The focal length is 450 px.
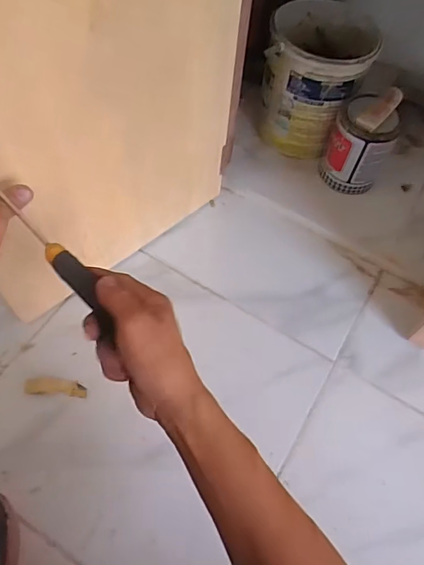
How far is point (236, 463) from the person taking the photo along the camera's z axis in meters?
0.35

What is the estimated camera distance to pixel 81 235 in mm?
632

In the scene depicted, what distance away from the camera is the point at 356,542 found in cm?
58.8

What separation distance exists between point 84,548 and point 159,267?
1.329 feet

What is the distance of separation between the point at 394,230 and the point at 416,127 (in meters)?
0.22

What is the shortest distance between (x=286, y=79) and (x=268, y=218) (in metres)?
0.23

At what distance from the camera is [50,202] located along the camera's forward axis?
0.54m

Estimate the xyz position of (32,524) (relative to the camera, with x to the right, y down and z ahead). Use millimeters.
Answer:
(-223, 300, 563)

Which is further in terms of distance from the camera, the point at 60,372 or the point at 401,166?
the point at 401,166

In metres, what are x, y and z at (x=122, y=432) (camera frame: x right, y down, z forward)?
(-0.120, 0.203, 0.613)

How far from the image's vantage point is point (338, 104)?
0.76 metres

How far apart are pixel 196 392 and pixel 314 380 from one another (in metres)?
0.35

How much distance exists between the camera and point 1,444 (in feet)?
1.95

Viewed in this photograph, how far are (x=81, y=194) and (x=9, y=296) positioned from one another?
175 mm

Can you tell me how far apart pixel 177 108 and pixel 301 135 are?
30.2 centimetres

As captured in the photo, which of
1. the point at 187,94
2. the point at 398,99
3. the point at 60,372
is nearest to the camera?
the point at 187,94

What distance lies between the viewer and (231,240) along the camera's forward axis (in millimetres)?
802

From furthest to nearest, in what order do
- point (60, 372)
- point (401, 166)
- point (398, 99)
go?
point (401, 166) > point (398, 99) > point (60, 372)

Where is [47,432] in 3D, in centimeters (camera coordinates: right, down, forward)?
(-22.2, 20.3, 61.1)

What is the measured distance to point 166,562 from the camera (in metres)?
0.55

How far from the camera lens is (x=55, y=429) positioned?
613mm

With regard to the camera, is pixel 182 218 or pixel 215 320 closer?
pixel 215 320

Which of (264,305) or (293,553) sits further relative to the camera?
(264,305)
